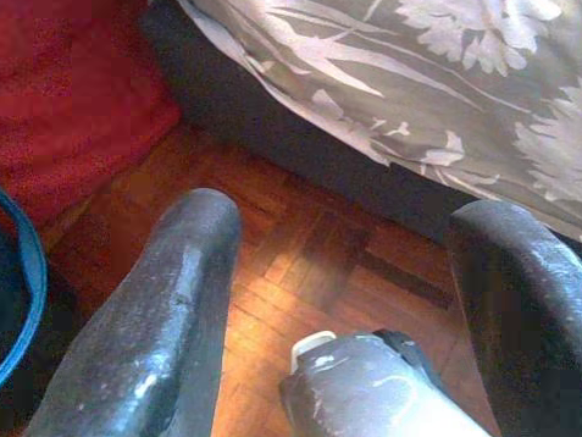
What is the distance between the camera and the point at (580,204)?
0.372 m.

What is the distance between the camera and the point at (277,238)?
0.664 m.

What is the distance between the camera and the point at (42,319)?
0.473 m.

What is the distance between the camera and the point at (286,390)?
0.260 m.

